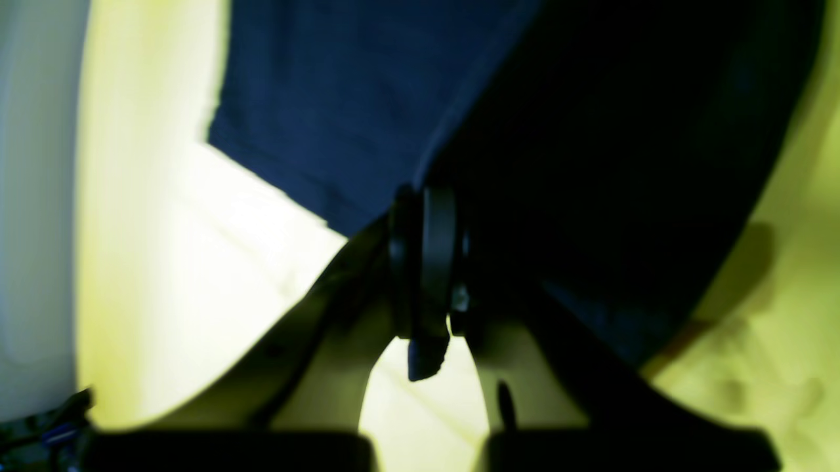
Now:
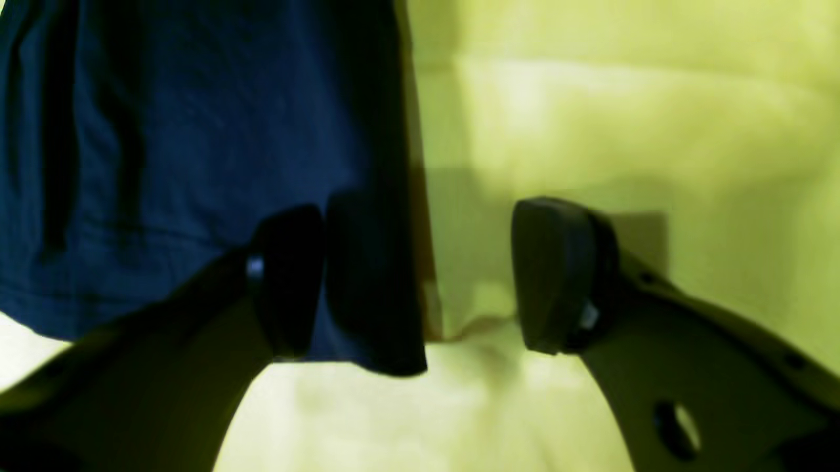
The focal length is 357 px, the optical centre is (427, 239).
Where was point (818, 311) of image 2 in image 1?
out of view
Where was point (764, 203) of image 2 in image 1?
out of view
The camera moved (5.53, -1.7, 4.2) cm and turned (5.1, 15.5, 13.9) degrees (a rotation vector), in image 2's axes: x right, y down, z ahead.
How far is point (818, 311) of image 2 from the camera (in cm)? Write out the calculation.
Match in image 1: out of view, so can't triangulate
Estimated depth ≈ 10.6 cm
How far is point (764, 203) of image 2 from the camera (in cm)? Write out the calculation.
Match in image 1: out of view, so can't triangulate
Estimated depth ≈ 10.6 cm
